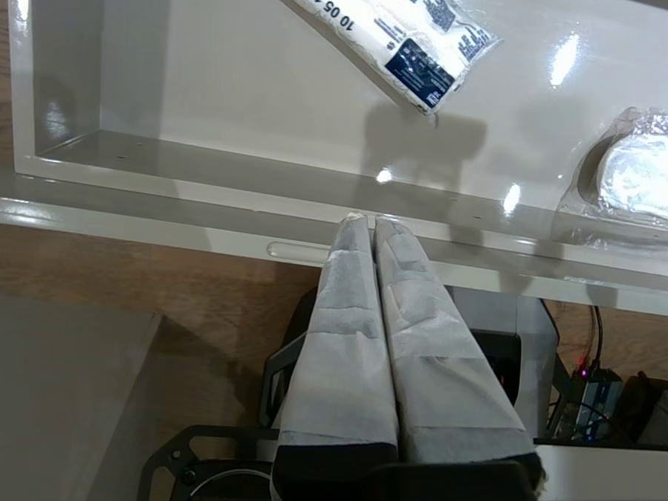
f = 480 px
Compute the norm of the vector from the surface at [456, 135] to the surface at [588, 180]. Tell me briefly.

Estimated: 17.3 cm.

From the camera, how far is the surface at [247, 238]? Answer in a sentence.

It's about 34.3 cm away.

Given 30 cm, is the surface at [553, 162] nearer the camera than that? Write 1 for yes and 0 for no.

0

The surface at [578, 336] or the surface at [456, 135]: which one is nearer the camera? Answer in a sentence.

That's the surface at [456, 135].

